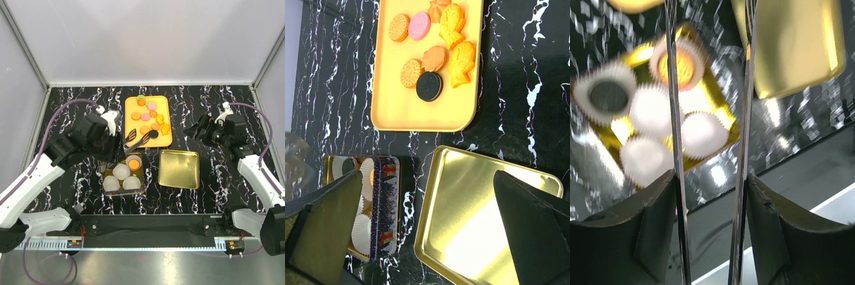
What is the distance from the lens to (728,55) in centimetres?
36.0

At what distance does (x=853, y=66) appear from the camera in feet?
1.41

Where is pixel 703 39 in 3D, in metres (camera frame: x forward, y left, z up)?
(0.345, 0.014, 0.153)

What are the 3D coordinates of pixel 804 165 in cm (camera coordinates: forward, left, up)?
(43.6, -17.4, -4.3)

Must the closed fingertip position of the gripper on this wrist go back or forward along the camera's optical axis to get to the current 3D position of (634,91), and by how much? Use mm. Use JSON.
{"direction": "forward", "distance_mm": 155}

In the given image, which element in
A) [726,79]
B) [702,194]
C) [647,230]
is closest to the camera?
[647,230]

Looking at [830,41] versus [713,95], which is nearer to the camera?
[713,95]

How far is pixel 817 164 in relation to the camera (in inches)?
17.46

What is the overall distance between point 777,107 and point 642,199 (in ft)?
1.15

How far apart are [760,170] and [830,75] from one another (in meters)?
0.21

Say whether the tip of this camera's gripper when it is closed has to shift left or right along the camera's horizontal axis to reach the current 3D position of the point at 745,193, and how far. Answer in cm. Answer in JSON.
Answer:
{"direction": "right", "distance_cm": 2.0}

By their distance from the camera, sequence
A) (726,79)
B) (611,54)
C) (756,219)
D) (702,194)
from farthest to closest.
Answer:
1. (702,194)
2. (726,79)
3. (611,54)
4. (756,219)

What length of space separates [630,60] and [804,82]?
288mm

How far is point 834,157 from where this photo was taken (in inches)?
17.80

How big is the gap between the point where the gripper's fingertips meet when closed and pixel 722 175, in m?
0.25

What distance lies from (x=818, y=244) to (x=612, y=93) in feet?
1.02

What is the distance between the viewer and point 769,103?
395mm

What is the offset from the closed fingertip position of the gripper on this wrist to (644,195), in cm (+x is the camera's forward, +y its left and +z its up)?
(-5.3, 2.8, -0.1)

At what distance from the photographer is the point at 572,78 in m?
0.31

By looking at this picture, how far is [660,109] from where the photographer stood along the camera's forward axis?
30.9 centimetres

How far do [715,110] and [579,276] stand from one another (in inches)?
11.97

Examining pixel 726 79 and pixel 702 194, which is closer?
pixel 726 79

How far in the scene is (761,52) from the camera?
1.217 ft

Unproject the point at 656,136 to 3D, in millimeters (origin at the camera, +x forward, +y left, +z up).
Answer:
(317, 76, 9)

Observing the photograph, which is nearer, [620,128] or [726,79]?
[620,128]

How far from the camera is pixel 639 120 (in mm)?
306

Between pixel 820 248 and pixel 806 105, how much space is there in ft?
1.32
